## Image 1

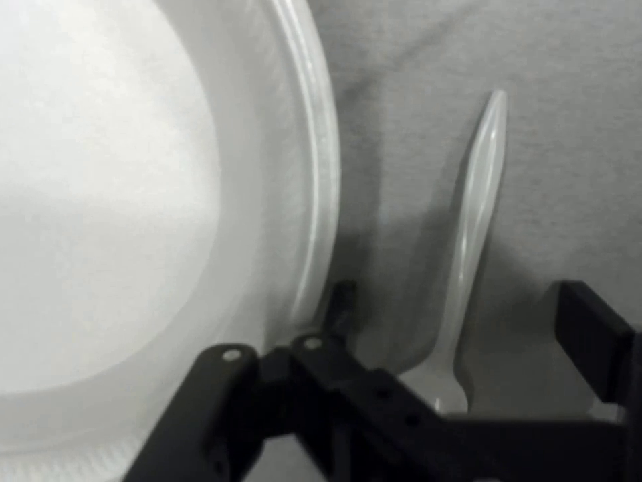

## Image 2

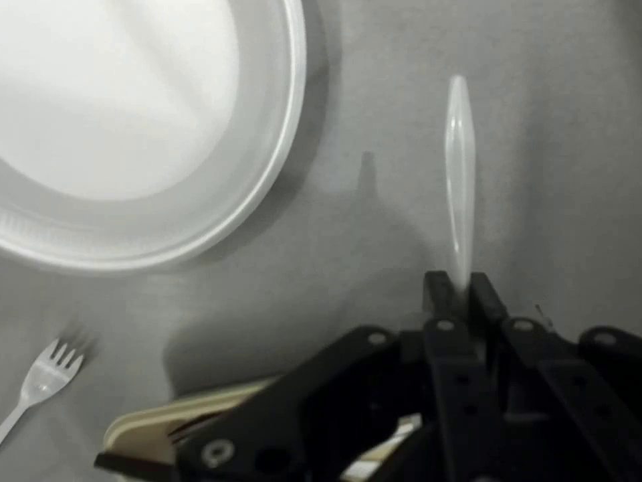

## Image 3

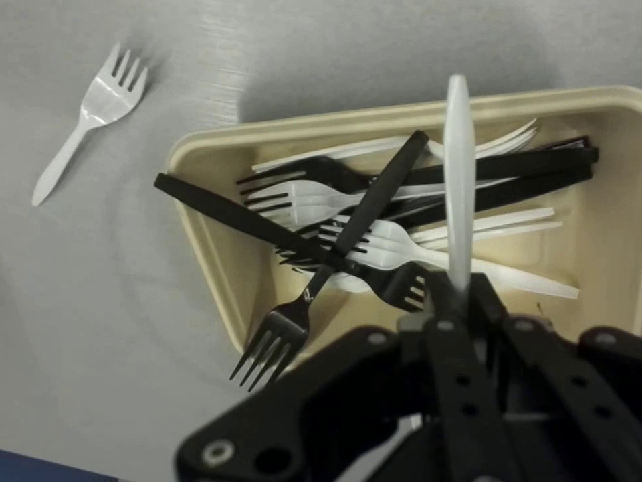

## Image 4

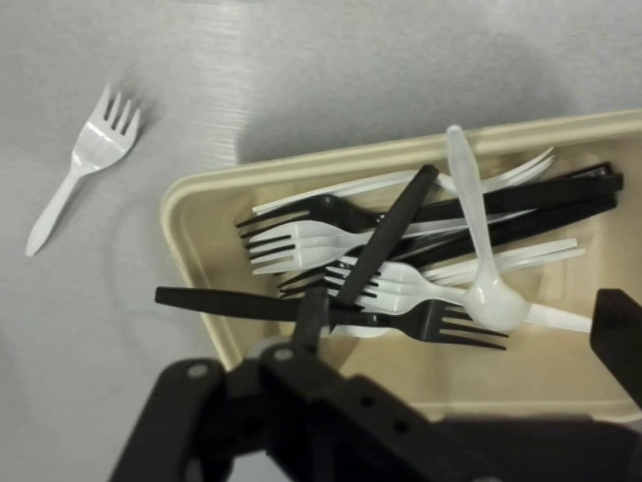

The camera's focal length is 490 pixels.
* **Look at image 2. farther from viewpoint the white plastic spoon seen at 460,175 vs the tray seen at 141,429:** The tray
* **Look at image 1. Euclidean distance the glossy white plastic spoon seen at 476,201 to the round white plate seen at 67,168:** 12 centimeters
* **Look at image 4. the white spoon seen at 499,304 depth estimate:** 22 centimeters
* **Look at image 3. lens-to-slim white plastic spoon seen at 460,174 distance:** 15 centimeters
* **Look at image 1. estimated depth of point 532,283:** 15 centimeters
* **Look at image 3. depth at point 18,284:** 39 centimeters
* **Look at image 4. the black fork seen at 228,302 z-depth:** 23 centimeters
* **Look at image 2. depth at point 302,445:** 9 centimeters
